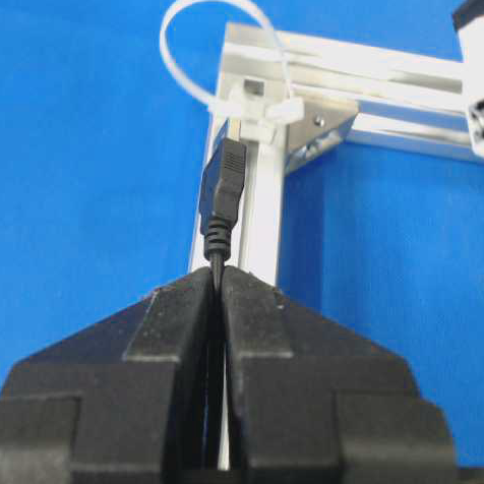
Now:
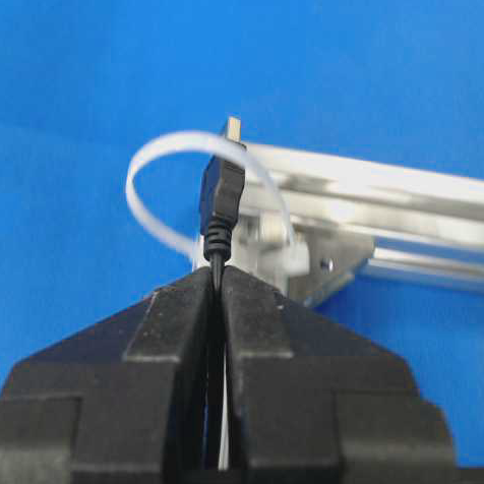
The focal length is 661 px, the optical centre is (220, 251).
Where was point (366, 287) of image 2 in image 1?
[352, 151]
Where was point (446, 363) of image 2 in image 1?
[416, 210]
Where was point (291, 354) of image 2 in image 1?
on the gripper
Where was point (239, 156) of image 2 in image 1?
[249, 3]
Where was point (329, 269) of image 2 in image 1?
[321, 125]
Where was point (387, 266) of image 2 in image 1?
[369, 131]
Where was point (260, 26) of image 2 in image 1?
out of view
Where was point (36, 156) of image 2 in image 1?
[76, 44]
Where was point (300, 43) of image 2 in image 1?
out of view
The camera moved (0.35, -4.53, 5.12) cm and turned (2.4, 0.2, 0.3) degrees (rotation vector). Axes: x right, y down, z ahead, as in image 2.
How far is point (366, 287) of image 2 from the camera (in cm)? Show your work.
Same point in image 1: (352, 151)
Lens distortion: small
With the camera's turn undone = (352, 151) rotated by (-2.4, -0.2, -0.3) degrees = (348, 179)
Disparity in y = 179 − 287 = -108 px
Pixels from centre = 179 − 251 = -72 px
Depth = (focal length × move down − pixels from centre × move ahead) ÷ disparity = (661 × (-4.53) − (-72) × 5.12) ÷ (-108) = (-2994.33 − (-368.64)) ÷ (-108) = -2625.69 ÷ (-108) = 24.3 cm
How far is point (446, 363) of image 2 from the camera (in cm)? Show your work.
Same point in image 1: (416, 210)
Lens distortion: small
With the camera's turn undone = (416, 210) rotated by (-2.4, -0.2, -0.3) degrees = (413, 237)
Disparity in y = 237 − 363 = -126 px
Pixels from centre = 237 − 251 = -14 px
Depth = (focal length × move down − pixels from centre × move ahead) ÷ disparity = (661 × (-4.53) − (-14) × 5.12) ÷ (-126) = (-2994.33 − (-71.68)) ÷ (-126) = -2922.65 ÷ (-126) = 23.2 cm
